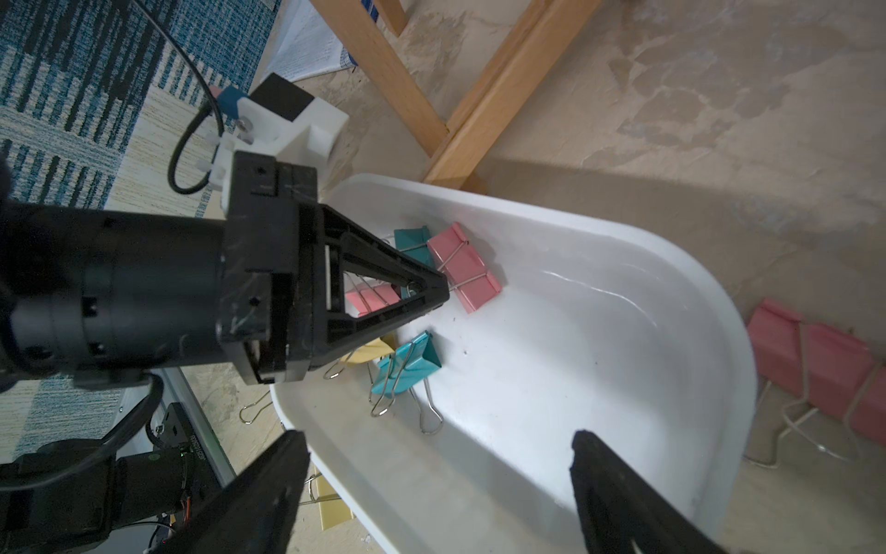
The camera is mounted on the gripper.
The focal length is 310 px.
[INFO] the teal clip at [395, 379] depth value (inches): 8.6
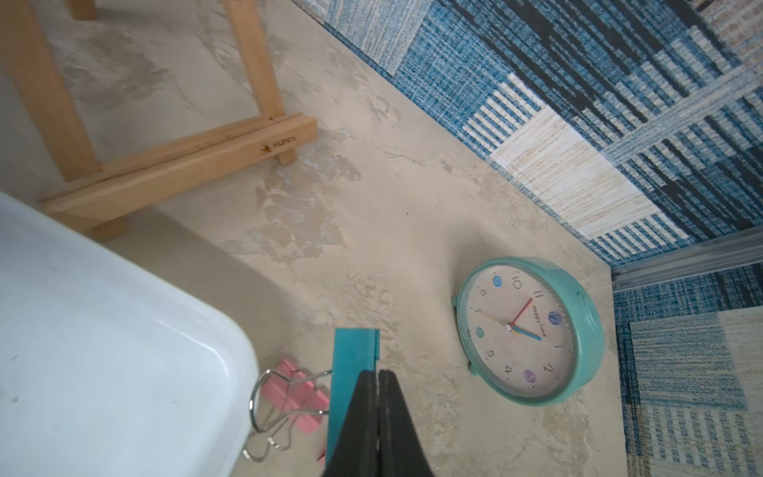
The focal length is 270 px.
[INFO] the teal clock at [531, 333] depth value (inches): 9.4
